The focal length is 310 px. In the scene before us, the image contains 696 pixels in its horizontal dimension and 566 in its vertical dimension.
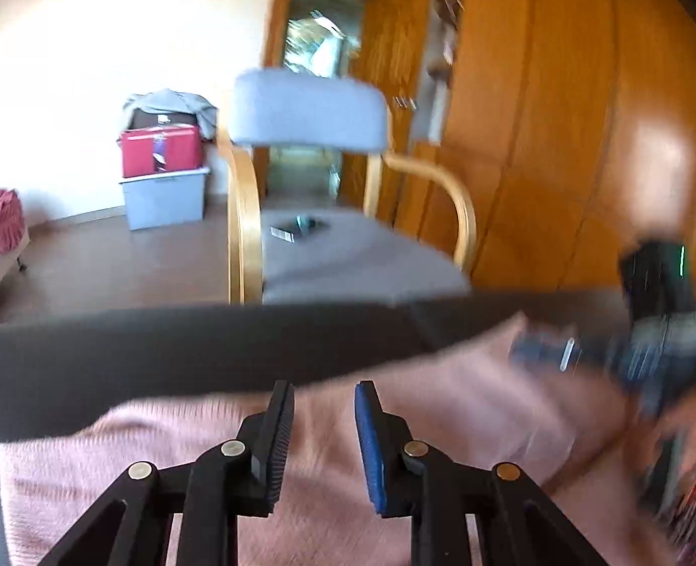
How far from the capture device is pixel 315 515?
116 mm

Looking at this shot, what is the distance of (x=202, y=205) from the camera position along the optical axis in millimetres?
1885

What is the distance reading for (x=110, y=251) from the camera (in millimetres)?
1441

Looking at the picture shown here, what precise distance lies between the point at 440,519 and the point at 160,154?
2.057 m

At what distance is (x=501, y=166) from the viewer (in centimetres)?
111.1

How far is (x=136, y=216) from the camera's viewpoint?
1.672m

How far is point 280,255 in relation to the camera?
596 millimetres

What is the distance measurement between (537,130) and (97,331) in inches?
53.00

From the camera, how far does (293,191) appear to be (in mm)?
2948

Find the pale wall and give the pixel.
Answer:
[53,106]

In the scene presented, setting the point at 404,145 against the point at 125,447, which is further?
the point at 404,145

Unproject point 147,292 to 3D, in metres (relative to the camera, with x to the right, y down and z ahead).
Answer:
(-0.900, 0.026, 1.196)

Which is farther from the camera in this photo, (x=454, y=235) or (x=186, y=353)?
(x=454, y=235)

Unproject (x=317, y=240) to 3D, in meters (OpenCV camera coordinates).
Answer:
(-0.068, -0.094, 0.682)

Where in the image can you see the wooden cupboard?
(652, 166)

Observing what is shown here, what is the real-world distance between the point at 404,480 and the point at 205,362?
0.214 meters

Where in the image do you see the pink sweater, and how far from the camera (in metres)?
(456, 408), 0.185 metres

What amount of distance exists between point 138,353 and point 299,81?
2.601 feet

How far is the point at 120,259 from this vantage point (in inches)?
54.40

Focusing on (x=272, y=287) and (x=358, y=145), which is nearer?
(x=272, y=287)
